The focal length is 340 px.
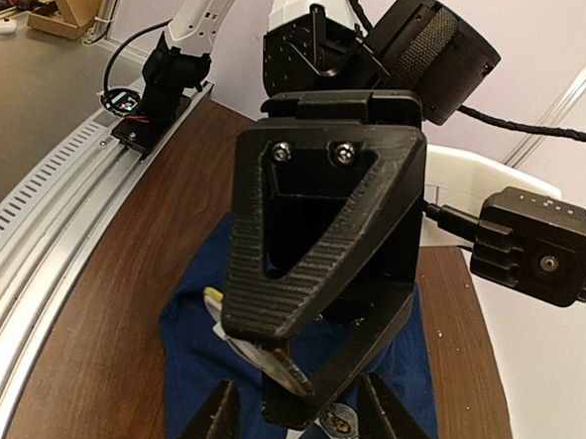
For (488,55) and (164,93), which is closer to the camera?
(488,55)

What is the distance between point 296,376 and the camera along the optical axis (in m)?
0.086

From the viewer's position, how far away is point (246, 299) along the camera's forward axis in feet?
0.246

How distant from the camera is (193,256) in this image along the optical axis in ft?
1.263

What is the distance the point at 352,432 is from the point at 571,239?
0.981 feet

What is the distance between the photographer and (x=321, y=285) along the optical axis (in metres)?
0.074

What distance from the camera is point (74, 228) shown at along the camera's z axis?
31.9cm

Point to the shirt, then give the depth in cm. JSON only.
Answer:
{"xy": [195, 372], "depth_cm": 28.4}

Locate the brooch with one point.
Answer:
[290,367]

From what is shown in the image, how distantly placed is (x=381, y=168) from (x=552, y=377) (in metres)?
0.643

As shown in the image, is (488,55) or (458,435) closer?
(488,55)

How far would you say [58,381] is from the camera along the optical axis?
21.8 centimetres

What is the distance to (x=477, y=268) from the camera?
0.394ft

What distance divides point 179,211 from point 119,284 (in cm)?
13.7

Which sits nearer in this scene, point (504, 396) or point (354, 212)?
point (354, 212)

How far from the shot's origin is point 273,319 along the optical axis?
0.231 feet

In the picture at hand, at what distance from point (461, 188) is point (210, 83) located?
671mm

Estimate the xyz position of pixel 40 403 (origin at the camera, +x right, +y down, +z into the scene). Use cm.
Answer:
(-20.9, 15.5, 19.5)

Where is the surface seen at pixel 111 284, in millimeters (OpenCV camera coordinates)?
(-185, 68, 306)
